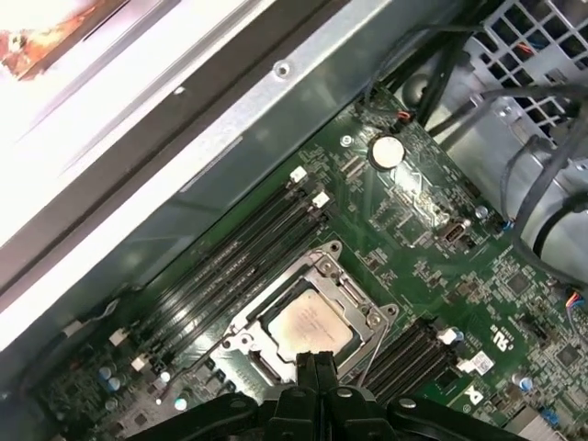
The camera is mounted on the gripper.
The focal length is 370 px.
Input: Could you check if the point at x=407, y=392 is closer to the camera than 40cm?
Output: Yes
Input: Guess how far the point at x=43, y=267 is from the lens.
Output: 8.6cm
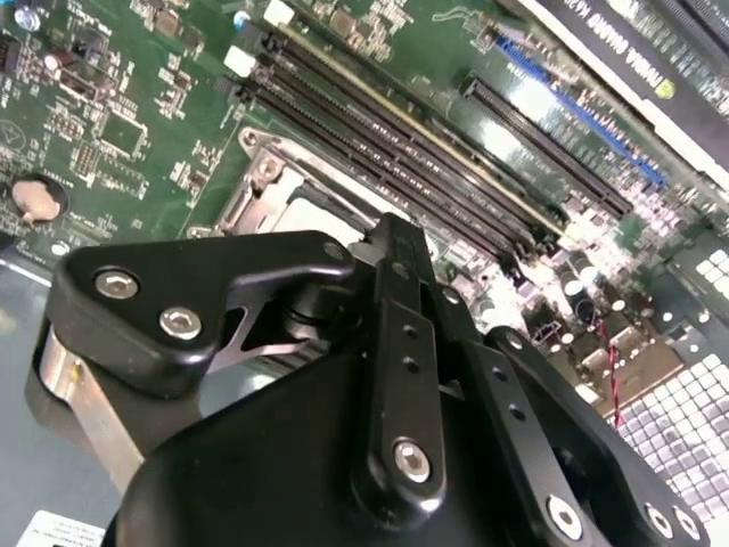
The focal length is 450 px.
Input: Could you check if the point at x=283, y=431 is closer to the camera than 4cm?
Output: No
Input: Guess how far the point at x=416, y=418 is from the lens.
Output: 7.0cm
